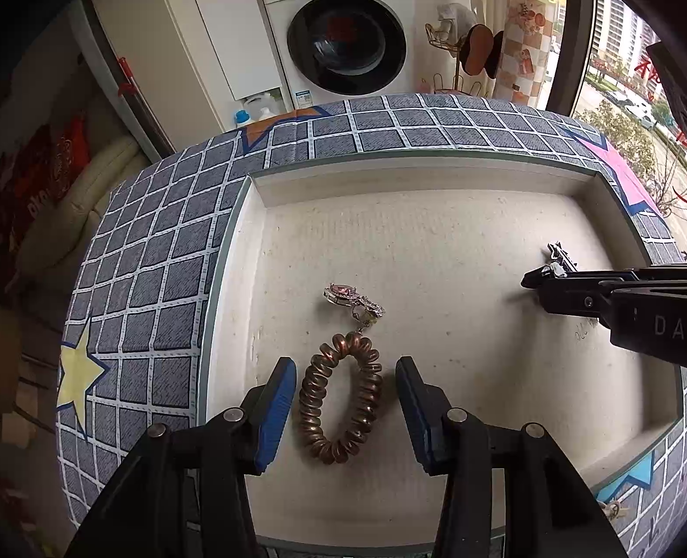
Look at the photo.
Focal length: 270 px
Determine the additional camera distance of the checked cloth at (159,276) over the point at (386,400). Measure in meters. Number only. Answer: 0.07
Determine the additional camera distance of the point at (266,274) over the point at (317,349). Measure in meters. Number only. Answer: 0.03
Determine the additional camera distance of the point at (171,148) over the point at (184,285). Measure in meters. Number only. Answer: 0.61
Determine the additional camera distance of the point at (468,181) over the point at (254,411). Measure in meters. Number only. Answer: 0.10
